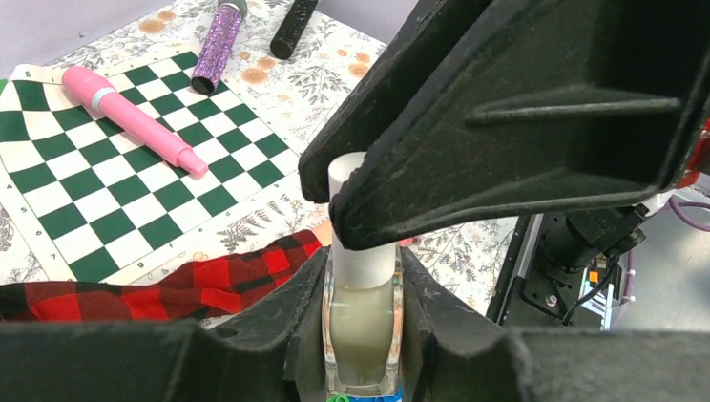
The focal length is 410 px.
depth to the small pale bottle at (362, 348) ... 9.9 centimetres
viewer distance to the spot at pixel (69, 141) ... 53.4 centimetres
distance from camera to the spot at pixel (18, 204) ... 47.1 centimetres
